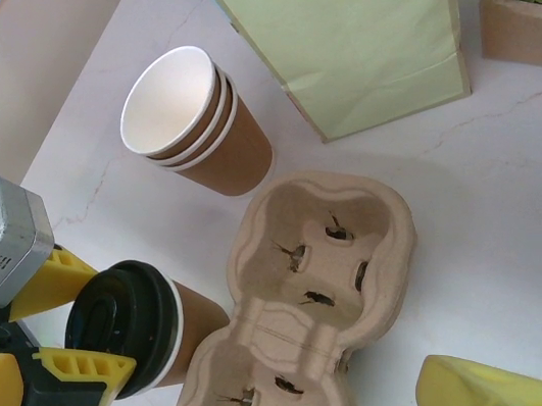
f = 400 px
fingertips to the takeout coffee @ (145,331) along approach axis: 11.7 centimeters.
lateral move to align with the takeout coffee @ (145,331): Left 4.3 centimeters.
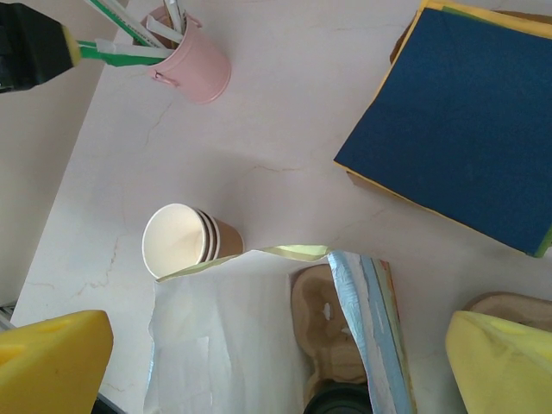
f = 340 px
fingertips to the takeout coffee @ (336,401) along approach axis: 11.7 centimeters.
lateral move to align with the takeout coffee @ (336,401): Right 5.2 centimeters.
